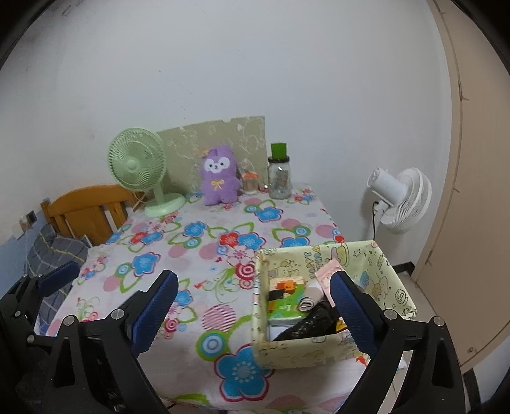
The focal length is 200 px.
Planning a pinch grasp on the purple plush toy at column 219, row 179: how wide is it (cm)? About 12.7 centimeters
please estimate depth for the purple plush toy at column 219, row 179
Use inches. About 25.2 inches
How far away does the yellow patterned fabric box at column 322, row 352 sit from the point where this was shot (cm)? About 15.6 centimeters
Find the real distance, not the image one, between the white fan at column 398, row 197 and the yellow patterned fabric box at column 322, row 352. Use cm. About 68.6 centimeters
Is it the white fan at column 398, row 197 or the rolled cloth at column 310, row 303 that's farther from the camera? The white fan
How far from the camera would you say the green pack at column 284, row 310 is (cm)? About 24.0 centimeters
